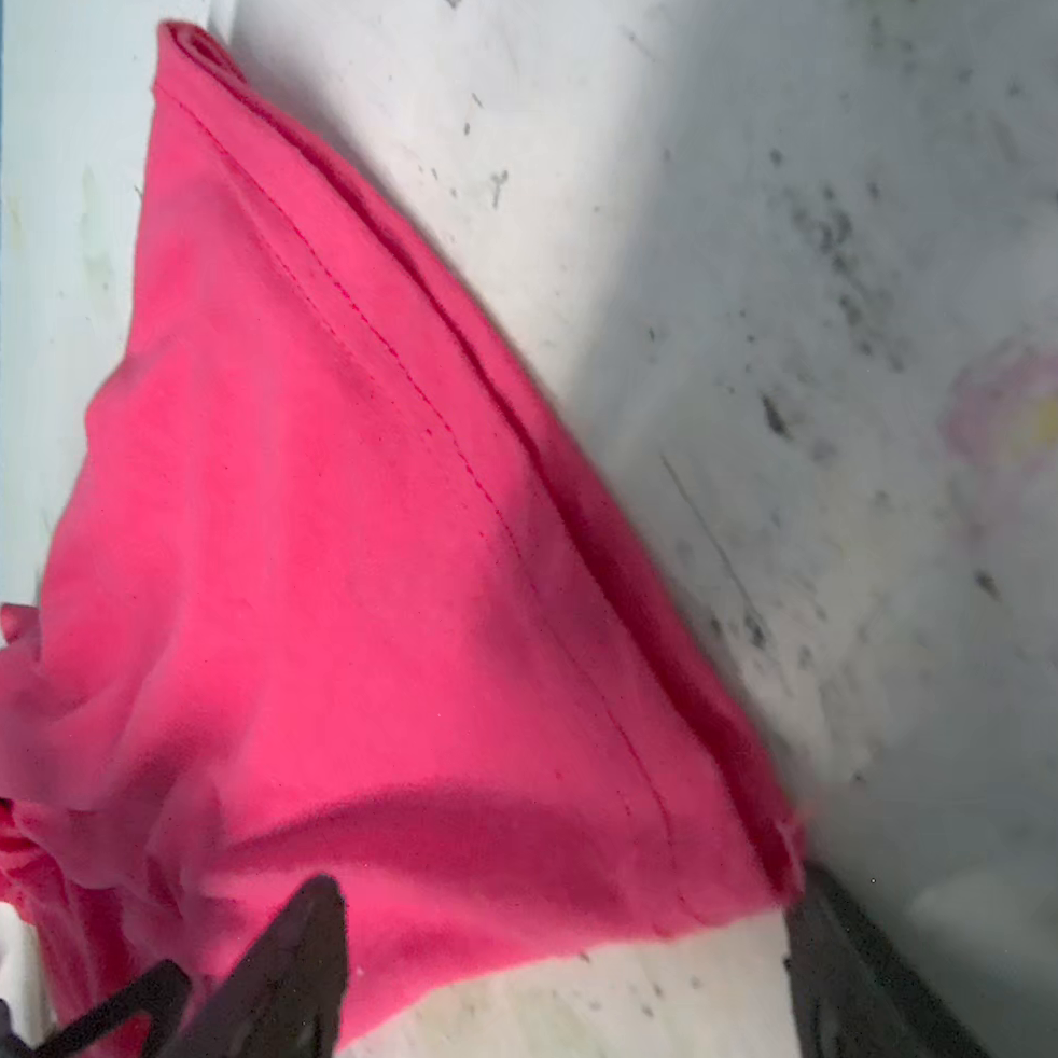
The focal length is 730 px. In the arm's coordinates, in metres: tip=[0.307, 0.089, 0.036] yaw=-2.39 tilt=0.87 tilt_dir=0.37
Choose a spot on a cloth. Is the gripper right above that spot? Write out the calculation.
Cloth: pixel (356, 658)
Spot straight below the gripper: (649, 835)
Offset right in the picture ~ -0.075 m
Offset up in the picture ~ 0.005 m
Picture right, in the arm's axes = (cos(yaw), sin(yaw)) = (cos(-2.39), sin(-2.39)) = (-0.731, -0.683)
Picture up, in the arm's axes = (-sin(yaw), cos(yaw)) = (0.683, -0.731)
Move = offset right * picture right + offset up * picture up = -0.075 * (-0.731, -0.683) + 0.005 * (0.683, -0.731) = (0.058, 0.048) m
Target = tip + move = (0.307, 0.089) + (0.058, 0.048) = (0.365, 0.137) m
Length of the move = sqrt(0.058**2 + 0.048**2) = 0.075 m
Lined up (within 0.02 m)? 0.075 >= 0.02, so no
